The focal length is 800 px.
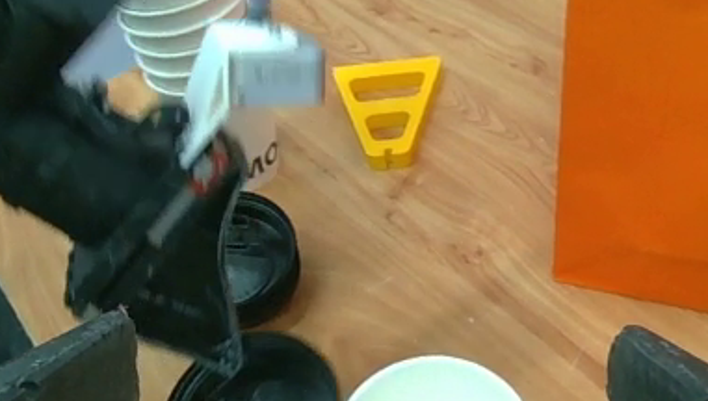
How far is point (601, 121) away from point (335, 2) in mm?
461

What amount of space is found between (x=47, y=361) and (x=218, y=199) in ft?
0.779

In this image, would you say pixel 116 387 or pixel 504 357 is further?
pixel 504 357

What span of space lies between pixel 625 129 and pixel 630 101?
19 mm

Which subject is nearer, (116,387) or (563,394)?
(116,387)

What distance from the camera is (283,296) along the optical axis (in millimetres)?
537

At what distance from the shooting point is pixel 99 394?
0.131 m

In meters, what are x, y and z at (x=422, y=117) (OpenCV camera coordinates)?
(0.057, -0.067, 0.653)

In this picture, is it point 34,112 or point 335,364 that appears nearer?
point 34,112

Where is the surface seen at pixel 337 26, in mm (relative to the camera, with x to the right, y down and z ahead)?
(-15, -170, 794)

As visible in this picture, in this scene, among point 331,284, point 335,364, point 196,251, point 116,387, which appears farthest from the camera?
point 331,284

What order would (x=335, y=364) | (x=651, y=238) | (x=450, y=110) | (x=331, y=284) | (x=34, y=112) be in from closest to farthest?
(x=34, y=112), (x=651, y=238), (x=335, y=364), (x=331, y=284), (x=450, y=110)

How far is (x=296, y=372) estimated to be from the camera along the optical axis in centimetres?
40.1

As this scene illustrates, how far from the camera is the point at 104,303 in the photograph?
0.353m

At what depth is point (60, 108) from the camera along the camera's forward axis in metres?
0.329

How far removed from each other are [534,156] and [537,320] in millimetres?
158

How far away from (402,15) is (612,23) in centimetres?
43.3

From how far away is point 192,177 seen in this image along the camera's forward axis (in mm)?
340

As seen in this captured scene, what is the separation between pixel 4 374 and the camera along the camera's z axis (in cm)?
11.3

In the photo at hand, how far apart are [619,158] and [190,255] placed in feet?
0.769

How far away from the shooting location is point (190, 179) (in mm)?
339

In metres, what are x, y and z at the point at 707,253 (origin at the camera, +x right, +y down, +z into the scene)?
(0.207, 0.031, 0.454)

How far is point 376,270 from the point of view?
565 mm
